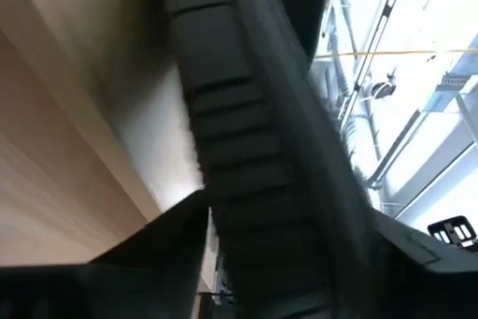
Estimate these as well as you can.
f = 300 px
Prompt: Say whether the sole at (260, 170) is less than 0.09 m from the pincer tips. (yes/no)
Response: Yes.

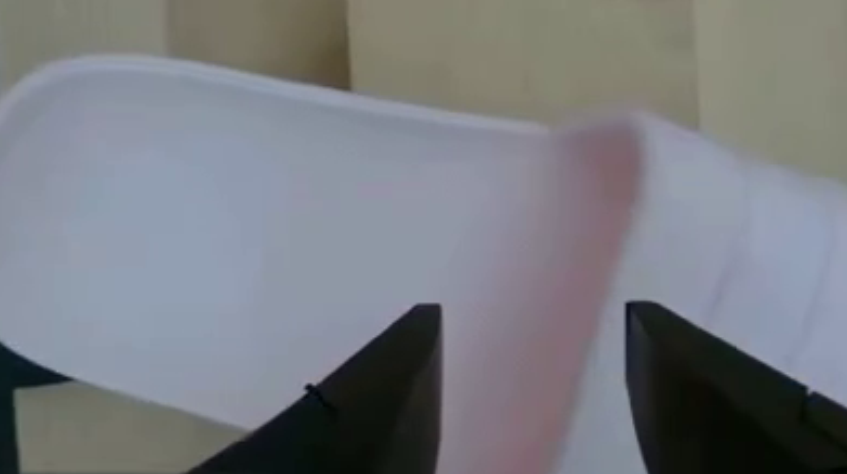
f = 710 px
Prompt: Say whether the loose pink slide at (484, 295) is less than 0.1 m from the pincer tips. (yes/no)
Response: Yes.

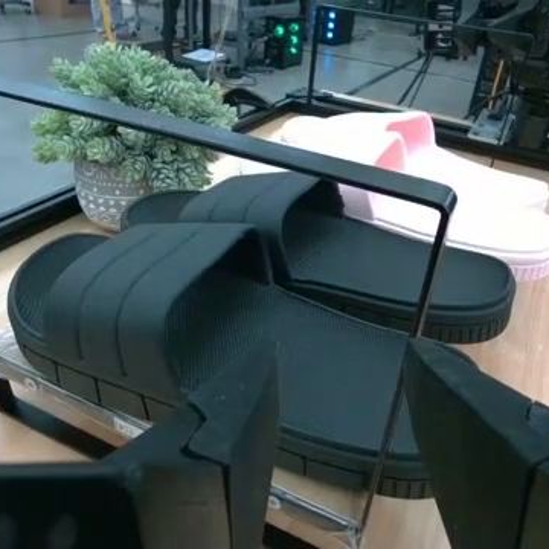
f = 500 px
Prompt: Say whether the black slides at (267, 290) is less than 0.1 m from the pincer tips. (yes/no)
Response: No.

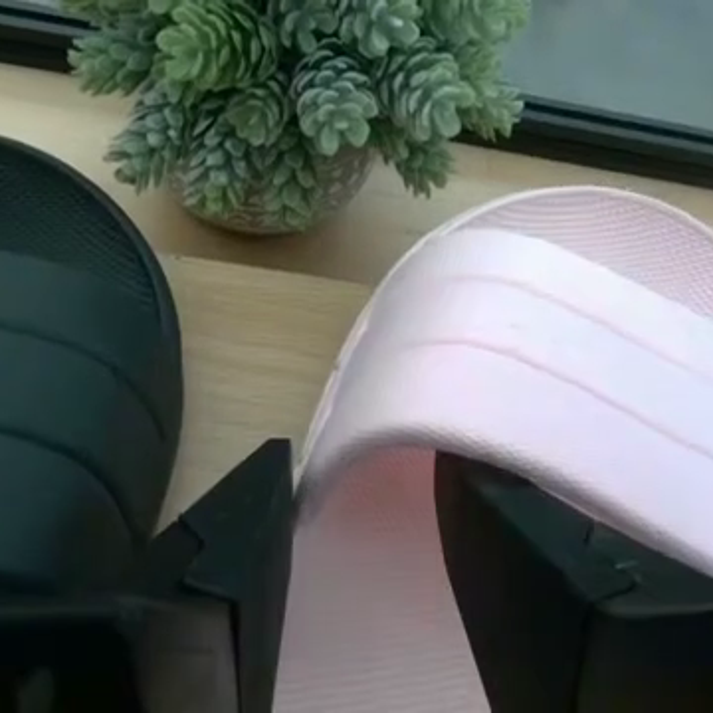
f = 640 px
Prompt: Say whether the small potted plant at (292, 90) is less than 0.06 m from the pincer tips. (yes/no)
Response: No.

